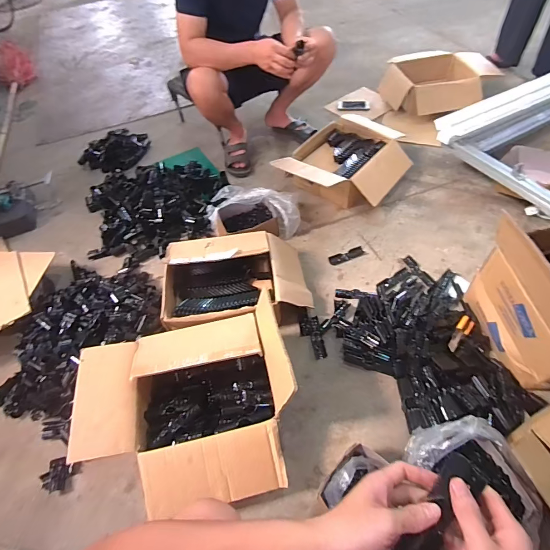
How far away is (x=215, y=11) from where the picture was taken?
128.0 cm

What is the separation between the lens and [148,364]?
82.9 centimetres

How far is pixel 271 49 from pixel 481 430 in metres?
1.176

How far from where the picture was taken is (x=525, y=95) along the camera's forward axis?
4.556ft

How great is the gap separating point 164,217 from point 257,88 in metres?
0.675

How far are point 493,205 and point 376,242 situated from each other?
461 mm

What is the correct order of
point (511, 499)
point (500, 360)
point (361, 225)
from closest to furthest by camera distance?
point (511, 499)
point (500, 360)
point (361, 225)

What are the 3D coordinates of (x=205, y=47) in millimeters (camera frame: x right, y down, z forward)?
(-233, -763, 1182)

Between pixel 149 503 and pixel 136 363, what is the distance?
0.947ft

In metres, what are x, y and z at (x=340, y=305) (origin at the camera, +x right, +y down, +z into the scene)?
(0.201, 0.094, 1.081)

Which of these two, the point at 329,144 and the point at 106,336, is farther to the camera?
the point at 329,144

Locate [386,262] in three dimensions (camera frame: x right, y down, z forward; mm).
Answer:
(372, -40, 1178)

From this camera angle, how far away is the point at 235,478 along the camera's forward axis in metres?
0.742

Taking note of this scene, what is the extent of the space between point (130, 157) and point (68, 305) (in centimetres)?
84.3

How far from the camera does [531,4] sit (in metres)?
1.603

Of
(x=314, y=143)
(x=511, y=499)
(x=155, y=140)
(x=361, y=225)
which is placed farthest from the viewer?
(x=155, y=140)

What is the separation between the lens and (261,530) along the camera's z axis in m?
0.354

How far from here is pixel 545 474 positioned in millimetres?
626

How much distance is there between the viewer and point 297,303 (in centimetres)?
100.7

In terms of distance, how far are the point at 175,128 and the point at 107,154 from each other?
0.372m

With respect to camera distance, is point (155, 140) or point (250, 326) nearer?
point (250, 326)

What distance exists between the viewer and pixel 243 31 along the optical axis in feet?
4.516

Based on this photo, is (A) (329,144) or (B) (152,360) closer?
(B) (152,360)
